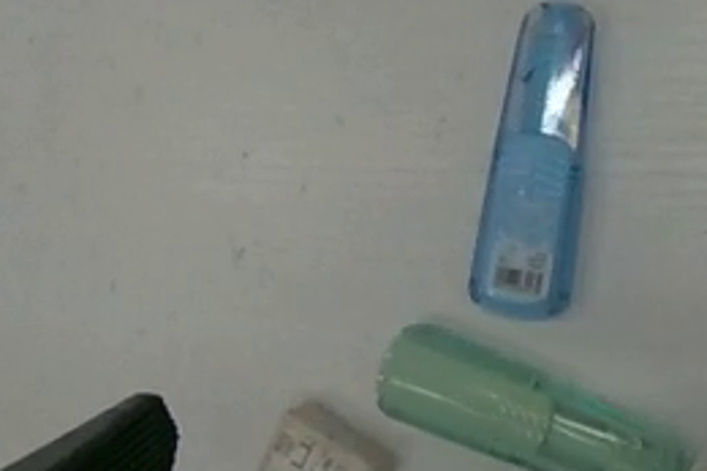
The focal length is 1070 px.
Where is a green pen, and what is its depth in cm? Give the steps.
Position in the image: (474, 396)
Endpoints: (514, 464), (551, 379)
Size in the image = √((551 − 514)² + (464 − 379)²) = 93 px
Actual size ≈ 2.5 cm
Depth = focal length × actual size ÷ size in the image = 1070 × 2.5 ÷ 93 = 28.8 cm
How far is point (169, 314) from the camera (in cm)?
32.1
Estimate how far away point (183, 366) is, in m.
0.320
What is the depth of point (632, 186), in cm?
28.8
